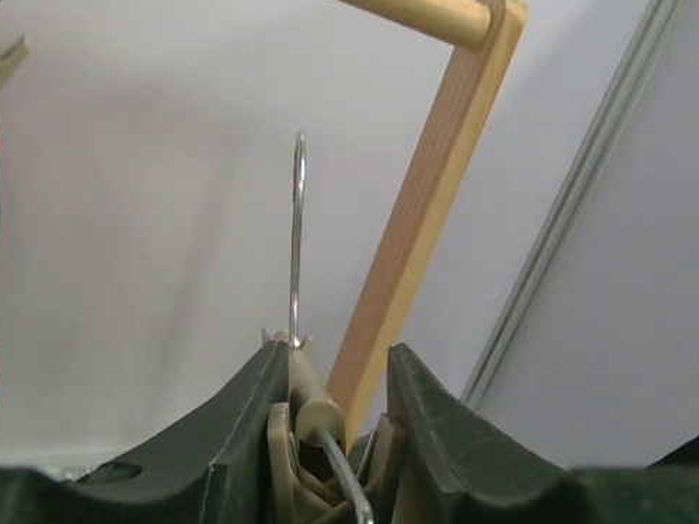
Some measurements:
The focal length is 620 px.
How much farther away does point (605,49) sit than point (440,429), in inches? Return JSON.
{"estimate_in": 30.6}
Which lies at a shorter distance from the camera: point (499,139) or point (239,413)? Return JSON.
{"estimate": "point (239,413)"}
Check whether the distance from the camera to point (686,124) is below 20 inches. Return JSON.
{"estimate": false}
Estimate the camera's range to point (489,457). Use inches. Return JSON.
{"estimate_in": 3.2}
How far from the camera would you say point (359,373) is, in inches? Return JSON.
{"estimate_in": 17.5}
